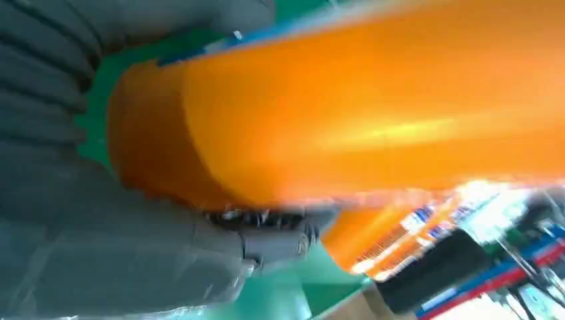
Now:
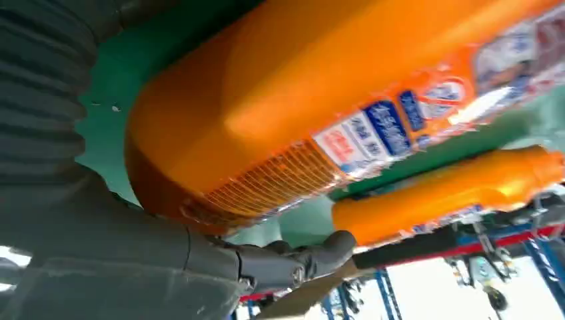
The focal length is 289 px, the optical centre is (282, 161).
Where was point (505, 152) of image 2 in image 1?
hidden
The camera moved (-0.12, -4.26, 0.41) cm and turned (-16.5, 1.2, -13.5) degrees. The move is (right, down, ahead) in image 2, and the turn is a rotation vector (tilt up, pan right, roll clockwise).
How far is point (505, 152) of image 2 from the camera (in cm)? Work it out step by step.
In image 1: hidden, so can't triangulate
Estimated depth ~ 35.0 cm
